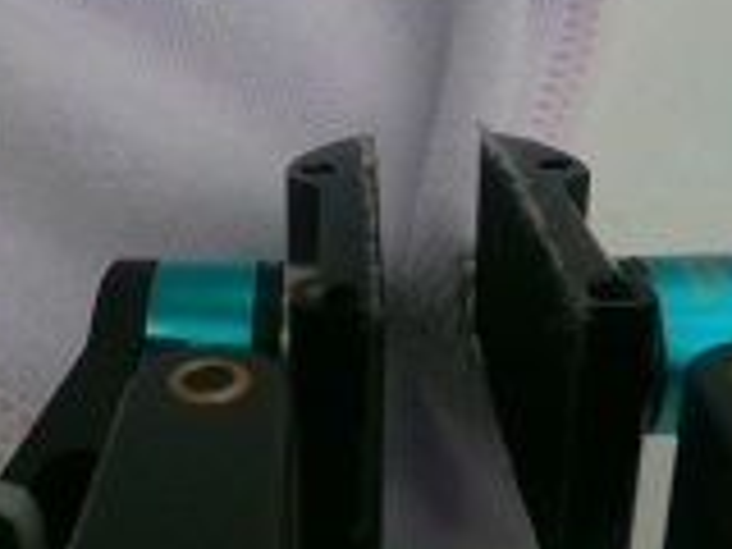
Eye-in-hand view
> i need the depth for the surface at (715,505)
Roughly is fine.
Around 7 centimetres.
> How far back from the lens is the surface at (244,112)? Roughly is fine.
It's roughly 11 centimetres from the lens.
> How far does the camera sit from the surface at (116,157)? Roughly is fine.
Maybe 10 centimetres.
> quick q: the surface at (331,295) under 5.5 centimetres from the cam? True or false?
False.
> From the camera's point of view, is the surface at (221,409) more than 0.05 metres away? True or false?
True.
